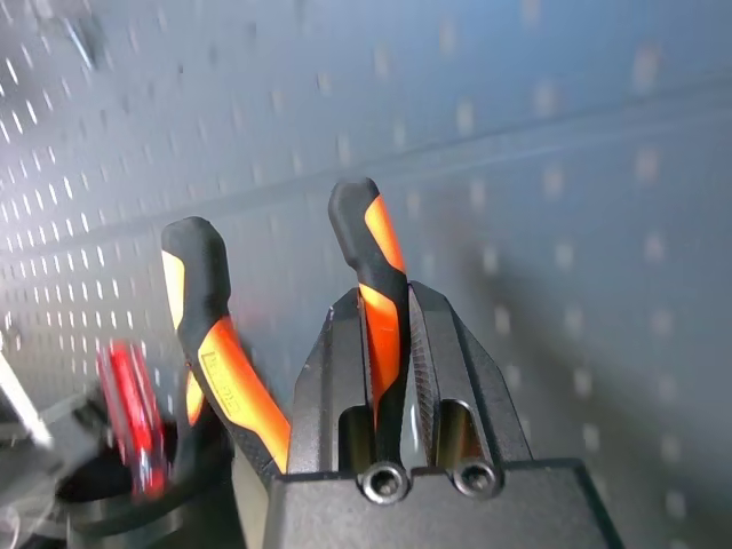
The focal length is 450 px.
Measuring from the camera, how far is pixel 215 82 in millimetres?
233

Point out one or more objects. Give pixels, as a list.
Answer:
- orange-and-black-handled needle-nose pliers [233,376]

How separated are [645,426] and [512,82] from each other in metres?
0.14

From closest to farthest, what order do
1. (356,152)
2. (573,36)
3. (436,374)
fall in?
(436,374)
(573,36)
(356,152)

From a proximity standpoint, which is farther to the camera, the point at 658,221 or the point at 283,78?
the point at 283,78

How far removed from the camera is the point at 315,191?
0.22 meters

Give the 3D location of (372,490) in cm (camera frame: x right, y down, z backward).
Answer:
(0.2, 3.1, -6.4)

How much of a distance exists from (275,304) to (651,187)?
7.38 inches

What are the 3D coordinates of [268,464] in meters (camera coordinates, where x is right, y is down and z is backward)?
(-0.023, 0.047, -0.112)

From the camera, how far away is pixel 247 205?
24.8 centimetres

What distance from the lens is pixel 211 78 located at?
0.23 metres

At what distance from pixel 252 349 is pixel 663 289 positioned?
0.22 m

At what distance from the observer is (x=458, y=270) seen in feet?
0.63

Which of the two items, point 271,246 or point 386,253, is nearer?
point 386,253

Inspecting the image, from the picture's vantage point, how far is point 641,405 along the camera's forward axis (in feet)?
0.54

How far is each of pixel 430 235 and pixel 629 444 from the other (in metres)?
0.11

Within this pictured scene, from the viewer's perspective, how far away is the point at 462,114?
0.567ft

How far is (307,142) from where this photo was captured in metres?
0.21
